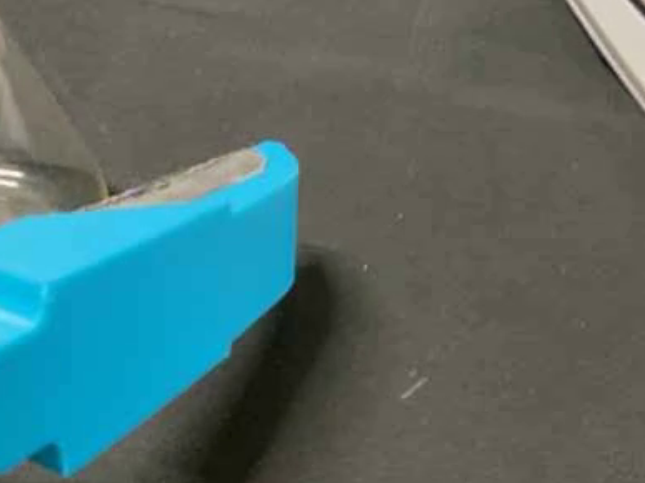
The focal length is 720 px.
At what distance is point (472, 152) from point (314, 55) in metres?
0.070

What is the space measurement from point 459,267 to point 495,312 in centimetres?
1.7

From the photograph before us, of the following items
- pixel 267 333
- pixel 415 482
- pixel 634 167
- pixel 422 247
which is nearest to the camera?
pixel 415 482

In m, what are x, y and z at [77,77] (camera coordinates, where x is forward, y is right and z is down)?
(0.250, -0.085, -0.057)

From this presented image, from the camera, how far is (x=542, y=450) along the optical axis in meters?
0.172

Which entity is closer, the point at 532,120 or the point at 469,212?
the point at 469,212

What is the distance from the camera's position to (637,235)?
0.222m

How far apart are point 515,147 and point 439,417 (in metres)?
0.106

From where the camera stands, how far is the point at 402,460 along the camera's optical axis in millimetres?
167

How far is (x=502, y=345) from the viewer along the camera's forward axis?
19.1 cm

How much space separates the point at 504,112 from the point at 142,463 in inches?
6.65

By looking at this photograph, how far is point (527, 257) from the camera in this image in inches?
8.37

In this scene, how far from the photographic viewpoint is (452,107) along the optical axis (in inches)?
10.09

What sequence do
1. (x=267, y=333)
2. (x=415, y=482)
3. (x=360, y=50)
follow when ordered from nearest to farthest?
(x=415, y=482) → (x=267, y=333) → (x=360, y=50)

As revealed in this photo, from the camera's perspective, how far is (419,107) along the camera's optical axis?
0.255 meters

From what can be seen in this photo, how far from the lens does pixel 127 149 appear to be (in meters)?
0.229

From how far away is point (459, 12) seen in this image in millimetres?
295

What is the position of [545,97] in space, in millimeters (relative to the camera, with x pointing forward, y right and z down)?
(263, 76, -49)

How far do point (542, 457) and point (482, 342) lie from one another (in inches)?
1.29

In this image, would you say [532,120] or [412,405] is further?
[532,120]

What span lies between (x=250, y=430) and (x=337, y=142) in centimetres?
10.7

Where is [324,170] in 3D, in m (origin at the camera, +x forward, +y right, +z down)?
(0.230, 0.000, -0.022)

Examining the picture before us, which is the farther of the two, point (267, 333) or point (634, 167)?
point (634, 167)
